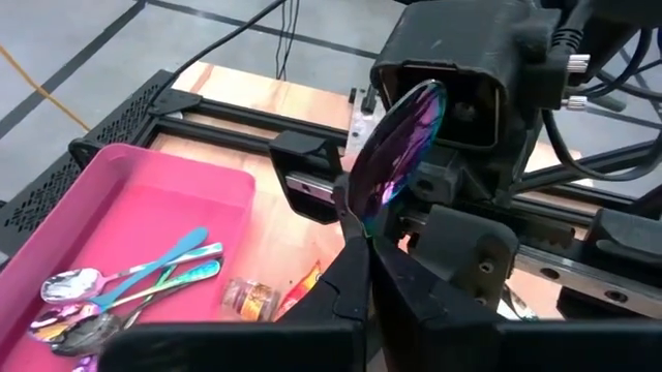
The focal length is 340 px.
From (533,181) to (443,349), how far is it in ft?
1.602

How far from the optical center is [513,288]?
43.9 cm

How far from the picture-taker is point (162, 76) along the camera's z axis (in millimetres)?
994

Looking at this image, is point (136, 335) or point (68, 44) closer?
point (136, 335)

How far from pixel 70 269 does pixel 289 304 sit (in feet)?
0.791

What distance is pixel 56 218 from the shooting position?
338mm

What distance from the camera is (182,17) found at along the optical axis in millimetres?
2110

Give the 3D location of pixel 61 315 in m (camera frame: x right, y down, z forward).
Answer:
(-0.260, 0.121, 0.316)

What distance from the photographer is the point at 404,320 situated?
68 millimetres

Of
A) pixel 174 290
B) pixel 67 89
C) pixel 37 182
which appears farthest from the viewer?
pixel 67 89

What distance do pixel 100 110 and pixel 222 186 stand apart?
60.41 inches

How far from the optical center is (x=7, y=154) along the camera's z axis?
135.3 cm

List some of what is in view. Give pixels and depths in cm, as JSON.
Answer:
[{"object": "pink tray", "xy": [136, 207], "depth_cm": 41.8}, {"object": "iridescent purple spoon", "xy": [398, 145], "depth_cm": 10.1}]

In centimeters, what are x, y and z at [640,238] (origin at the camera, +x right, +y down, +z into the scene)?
(9.8, 1.6, 10.6)

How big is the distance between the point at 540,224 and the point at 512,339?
0.365ft

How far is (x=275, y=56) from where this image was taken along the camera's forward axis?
80.11 inches

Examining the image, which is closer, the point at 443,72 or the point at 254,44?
the point at 443,72

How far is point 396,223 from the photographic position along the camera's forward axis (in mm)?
151
